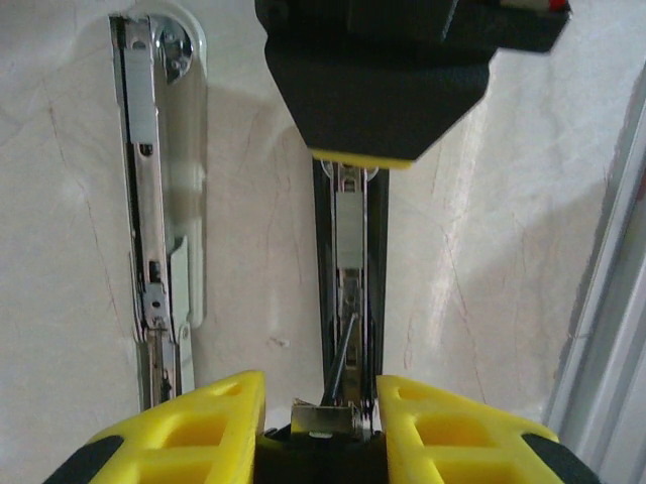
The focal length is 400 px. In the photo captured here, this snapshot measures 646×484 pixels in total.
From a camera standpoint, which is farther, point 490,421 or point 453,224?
point 453,224

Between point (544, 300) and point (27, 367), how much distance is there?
28.7cm

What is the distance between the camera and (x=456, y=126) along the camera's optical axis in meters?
0.19

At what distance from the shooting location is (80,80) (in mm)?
179

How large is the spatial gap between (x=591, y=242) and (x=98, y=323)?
0.27 meters

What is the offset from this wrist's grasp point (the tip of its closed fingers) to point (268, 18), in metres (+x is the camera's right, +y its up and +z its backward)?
(-0.013, 0.092, -0.006)

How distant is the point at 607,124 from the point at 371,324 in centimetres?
15.4

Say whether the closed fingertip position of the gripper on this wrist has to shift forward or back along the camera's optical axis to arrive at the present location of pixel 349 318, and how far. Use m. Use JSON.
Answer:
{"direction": "forward", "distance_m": 0.094}

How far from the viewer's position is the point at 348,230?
0.18 meters

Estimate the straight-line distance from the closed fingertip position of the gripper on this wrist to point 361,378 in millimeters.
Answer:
107

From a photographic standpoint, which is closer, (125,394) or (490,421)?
(490,421)

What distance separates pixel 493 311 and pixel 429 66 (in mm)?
161

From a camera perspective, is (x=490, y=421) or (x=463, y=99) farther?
(x=463, y=99)

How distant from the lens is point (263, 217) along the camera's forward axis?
0.20m

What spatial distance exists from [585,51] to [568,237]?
0.09 metres

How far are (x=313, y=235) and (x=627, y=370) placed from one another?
20.6 cm

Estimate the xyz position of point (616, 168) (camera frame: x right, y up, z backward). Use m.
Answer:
(0.154, 0.039, -0.203)

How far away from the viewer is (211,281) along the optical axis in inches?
8.14

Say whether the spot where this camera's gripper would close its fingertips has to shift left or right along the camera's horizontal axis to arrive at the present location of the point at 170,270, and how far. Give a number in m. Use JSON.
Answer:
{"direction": "left", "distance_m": 0.067}

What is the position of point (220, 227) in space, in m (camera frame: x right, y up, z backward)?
(-0.049, 0.008, -0.200)

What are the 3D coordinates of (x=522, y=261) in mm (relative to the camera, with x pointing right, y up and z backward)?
(111, -10, -213)

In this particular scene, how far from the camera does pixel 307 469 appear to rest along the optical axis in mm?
69

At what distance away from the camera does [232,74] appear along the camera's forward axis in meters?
0.18

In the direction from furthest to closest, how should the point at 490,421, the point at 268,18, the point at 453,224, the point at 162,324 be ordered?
the point at 453,224 > the point at 162,324 > the point at 268,18 > the point at 490,421

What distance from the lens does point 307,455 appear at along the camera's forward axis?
0.07 metres

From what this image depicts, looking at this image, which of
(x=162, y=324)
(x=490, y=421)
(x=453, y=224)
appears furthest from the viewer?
(x=453, y=224)

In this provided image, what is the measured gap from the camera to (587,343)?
0.23 metres
